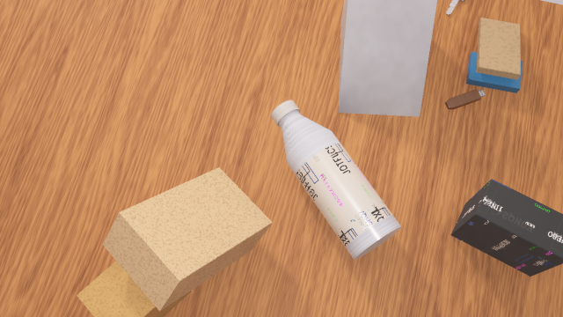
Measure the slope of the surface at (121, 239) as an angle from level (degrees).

49

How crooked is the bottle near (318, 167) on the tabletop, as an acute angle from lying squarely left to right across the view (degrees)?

57

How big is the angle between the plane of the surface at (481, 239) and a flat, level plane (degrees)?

90

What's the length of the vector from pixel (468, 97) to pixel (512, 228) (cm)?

19

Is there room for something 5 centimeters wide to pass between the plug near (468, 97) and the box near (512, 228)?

yes

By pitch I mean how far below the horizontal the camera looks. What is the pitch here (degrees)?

70

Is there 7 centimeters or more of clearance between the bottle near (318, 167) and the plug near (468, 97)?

yes

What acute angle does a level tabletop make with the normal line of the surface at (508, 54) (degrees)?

77

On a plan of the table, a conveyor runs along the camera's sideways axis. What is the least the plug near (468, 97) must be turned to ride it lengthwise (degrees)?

21

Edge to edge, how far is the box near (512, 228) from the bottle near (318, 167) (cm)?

6

